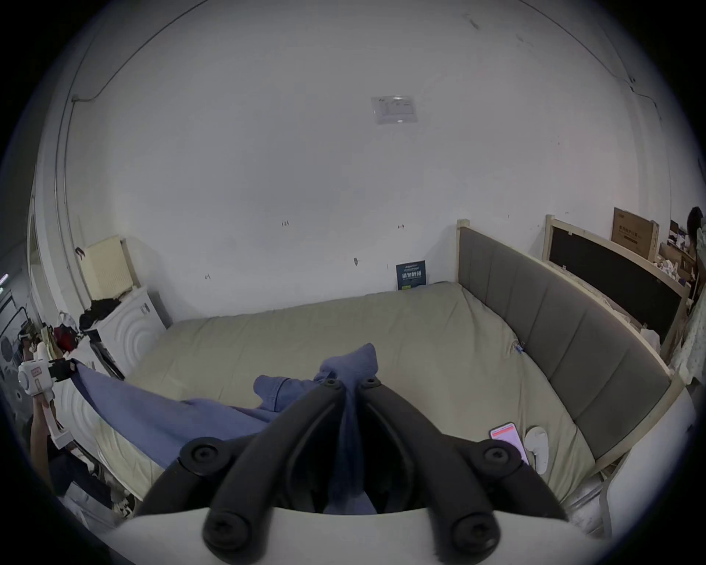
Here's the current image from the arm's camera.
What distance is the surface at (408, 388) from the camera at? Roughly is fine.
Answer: 583mm
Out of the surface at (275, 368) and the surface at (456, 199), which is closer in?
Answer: The surface at (275, 368)
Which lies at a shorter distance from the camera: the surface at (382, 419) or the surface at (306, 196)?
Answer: The surface at (382, 419)
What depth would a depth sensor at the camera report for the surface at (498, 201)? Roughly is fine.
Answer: 1036mm
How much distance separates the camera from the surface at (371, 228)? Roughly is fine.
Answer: 1105mm
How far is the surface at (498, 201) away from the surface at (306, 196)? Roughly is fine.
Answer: 1149mm
